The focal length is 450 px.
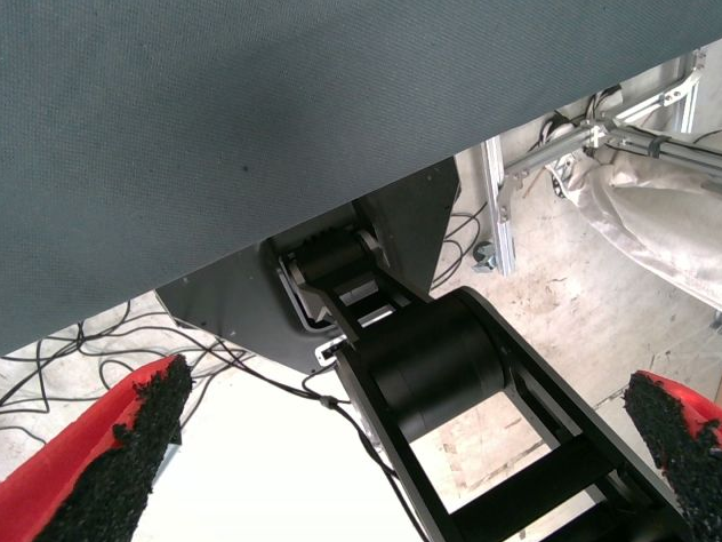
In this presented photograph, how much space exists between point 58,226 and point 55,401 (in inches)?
49.29

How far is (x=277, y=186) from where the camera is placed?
6.25 inches

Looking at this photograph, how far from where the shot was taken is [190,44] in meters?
0.129

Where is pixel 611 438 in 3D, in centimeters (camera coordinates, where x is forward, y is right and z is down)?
(35.3, 20.4, 13.6)

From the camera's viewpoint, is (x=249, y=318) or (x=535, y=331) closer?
(x=249, y=318)

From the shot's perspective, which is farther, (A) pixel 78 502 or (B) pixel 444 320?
(B) pixel 444 320

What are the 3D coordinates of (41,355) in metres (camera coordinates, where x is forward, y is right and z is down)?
(1.062, -0.762, 0.201)

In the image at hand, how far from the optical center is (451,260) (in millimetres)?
1406

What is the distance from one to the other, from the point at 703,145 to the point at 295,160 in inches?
49.34

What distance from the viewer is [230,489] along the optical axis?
147.3 cm

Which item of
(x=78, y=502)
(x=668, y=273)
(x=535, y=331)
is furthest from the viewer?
(x=535, y=331)

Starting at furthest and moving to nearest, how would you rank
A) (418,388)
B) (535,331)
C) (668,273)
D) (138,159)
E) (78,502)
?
1. (535,331)
2. (668,273)
3. (418,388)
4. (138,159)
5. (78,502)

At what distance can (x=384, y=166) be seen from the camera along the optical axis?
0.561ft

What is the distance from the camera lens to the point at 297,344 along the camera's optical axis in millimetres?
948

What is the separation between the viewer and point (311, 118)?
0.499 feet

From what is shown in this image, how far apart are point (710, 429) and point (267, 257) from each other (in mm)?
801

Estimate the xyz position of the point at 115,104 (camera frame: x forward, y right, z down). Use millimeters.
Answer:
(129, -71, -48)

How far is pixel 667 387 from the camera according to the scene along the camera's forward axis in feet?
0.260

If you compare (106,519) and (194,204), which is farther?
(194,204)

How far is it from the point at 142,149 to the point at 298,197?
0.174 ft

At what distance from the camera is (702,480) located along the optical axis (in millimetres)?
71

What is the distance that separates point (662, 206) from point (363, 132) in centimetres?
135.0

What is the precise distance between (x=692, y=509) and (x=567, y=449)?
0.324m
